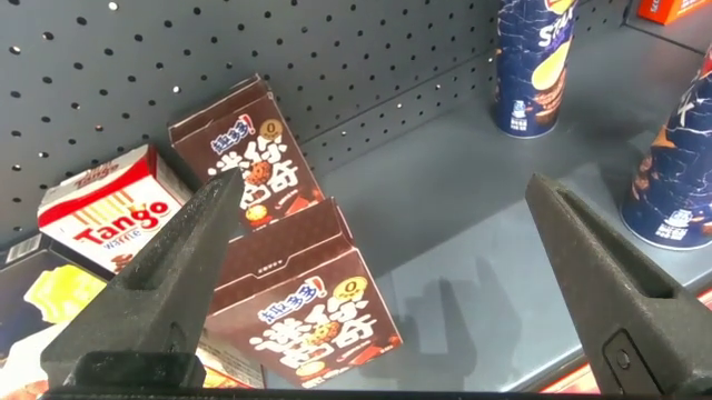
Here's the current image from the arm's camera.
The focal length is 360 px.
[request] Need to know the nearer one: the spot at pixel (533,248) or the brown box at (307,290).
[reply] brown box at (307,290)
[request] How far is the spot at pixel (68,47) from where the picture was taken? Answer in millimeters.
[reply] 271
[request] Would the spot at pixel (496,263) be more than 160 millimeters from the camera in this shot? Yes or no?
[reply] Yes.
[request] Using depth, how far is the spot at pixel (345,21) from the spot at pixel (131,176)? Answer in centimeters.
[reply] 23.5
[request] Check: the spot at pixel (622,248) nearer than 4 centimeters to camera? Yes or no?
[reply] No.
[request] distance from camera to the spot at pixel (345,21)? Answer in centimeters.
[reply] 34.3
